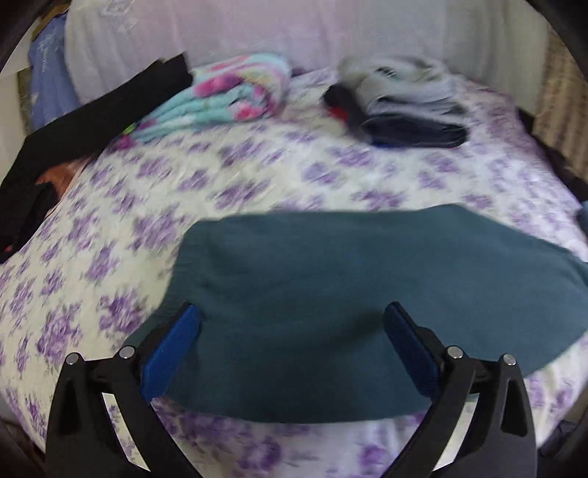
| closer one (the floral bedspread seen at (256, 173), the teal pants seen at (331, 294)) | teal pants |
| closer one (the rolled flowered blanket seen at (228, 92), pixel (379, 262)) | pixel (379, 262) |
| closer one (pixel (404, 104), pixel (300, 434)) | pixel (300, 434) |
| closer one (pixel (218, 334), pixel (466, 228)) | pixel (218, 334) |
